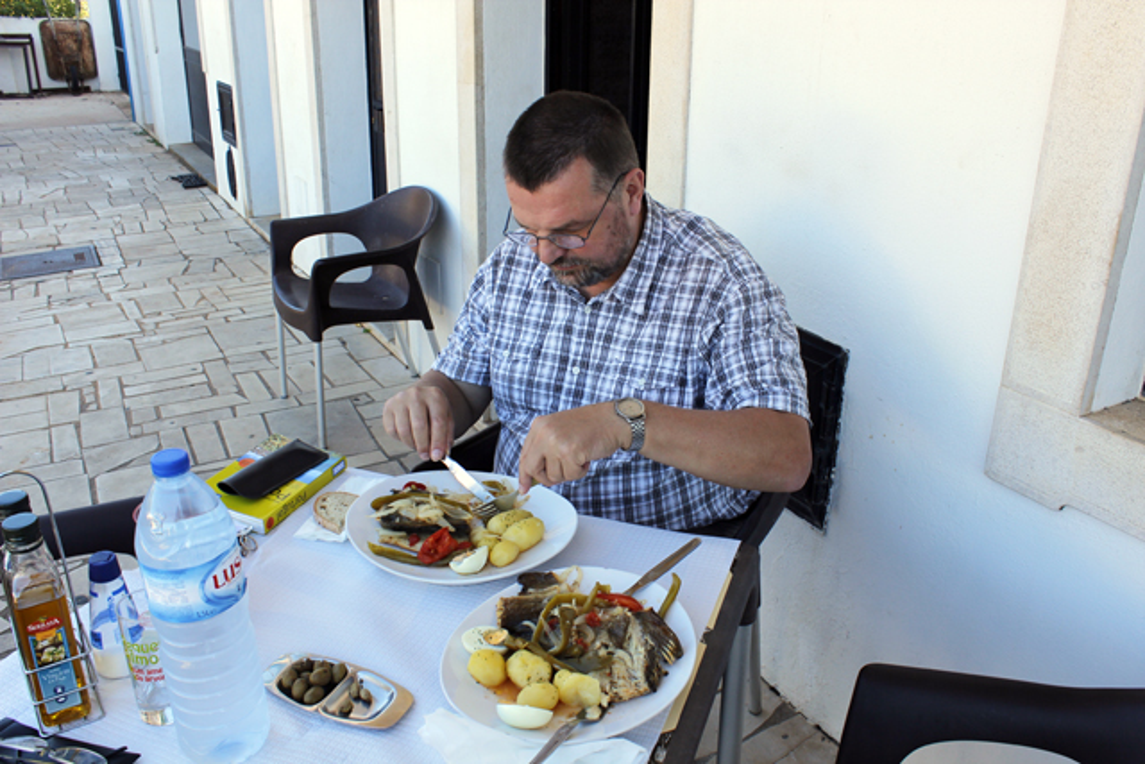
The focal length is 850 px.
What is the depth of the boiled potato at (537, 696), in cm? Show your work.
Edges: (518, 692), (559, 700)
Actual span across the view ≈ 4.8 cm
Span in the image = √((559 − 518)² + (700 − 692)²) = 42 px
Distance = focal length × actual span / span in the image = 850 × 4.8 / 42 = 97.1 cm
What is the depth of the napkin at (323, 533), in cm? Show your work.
Edges: (378, 476), (315, 541)
Actual span across the view ≈ 15.8 cm
Span in the image = √((378 − 315)² + (541 − 476)²) = 91 px
Distance = focal length × actual span / span in the image = 850 × 15.8 / 91 = 147.6 cm
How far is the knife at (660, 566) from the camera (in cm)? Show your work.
Edges: (626, 595), (701, 539)
Actual span across the view ≈ 14.2 cm
Span in the image = √((701 − 626)² + (595 − 539)²) = 94 px
Distance = focal length × actual span / span in the image = 850 × 14.2 / 94 = 128.4 cm
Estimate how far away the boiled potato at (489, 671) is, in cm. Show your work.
Edges: (488, 648), (488, 688)
Actual span across the view ≈ 4.8 cm
Span in the image = 688 − 648 = 40 px
Distance = focal length × actual span / span in the image = 850 × 4.8 / 40 = 102.0 cm
